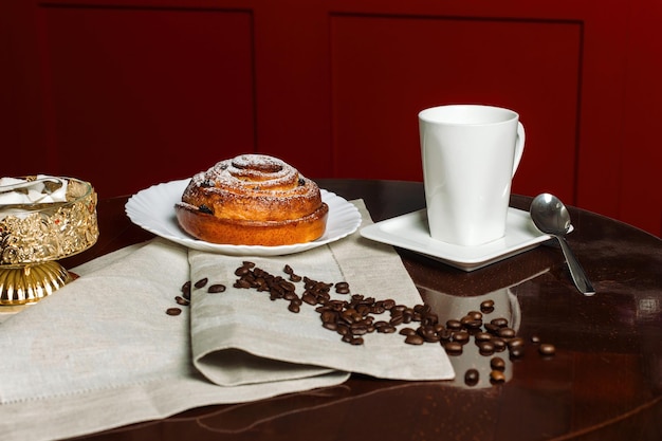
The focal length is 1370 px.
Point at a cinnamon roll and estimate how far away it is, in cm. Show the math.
Pixel: (253, 203)
Edge pixels: (177, 203), (328, 206)
Size in pixels = sqrt((328 - 177)^2 + (206 - 203)^2) = 151 px
Physical size: about 11.8 cm
Distance from the camera = focal length * physical size / size in pixels = 1370 * 11.8 / 151 = 107.1 cm
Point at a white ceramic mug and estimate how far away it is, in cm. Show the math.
Pixel: (469, 170)
Edge pixels: (464, 245), (473, 105)
Size in pixels = sqrt((473 - 464)^2 + (245 - 105)^2) = 140 px
Physical size: about 11.0 cm
Distance from the camera = focal length * physical size / size in pixels = 1370 * 11.0 / 140 = 107.6 cm
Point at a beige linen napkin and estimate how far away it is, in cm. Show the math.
Pixel: (304, 330)
Edge pixels: (191, 319), (439, 345)
Size in pixels = sqrt((439 - 191)^2 + (345 - 319)^2) = 249 px
Physical size: about 16.3 cm
Distance from the camera = focal length * physical size / size in pixels = 1370 * 16.3 / 249 = 89.7 cm
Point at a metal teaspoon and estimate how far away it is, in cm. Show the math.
Pixel: (558, 230)
Edge pixels: (539, 195), (589, 294)
Size in pixels = sqrt((589 - 539)^2 + (294 - 195)^2) = 111 px
Physical size: about 9.0 cm
Distance from the camera = focal length * physical size / size in pixels = 1370 * 9.0 / 111 = 111.1 cm
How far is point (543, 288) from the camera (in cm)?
101.0
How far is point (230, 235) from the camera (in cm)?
105.4
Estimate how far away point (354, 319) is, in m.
0.92
